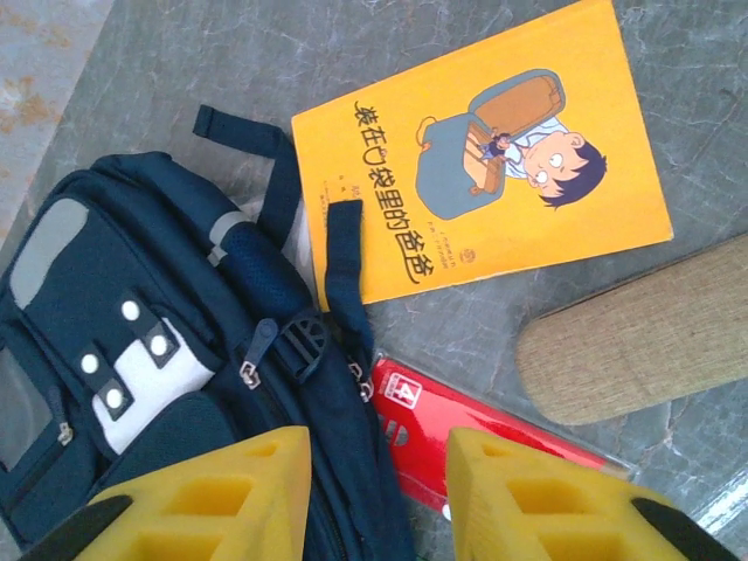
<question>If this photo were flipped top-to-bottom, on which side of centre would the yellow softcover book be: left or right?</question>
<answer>right</answer>
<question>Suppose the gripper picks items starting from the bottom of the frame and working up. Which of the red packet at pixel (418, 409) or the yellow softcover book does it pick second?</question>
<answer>the yellow softcover book</answer>
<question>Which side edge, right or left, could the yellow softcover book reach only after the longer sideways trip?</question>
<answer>left</answer>
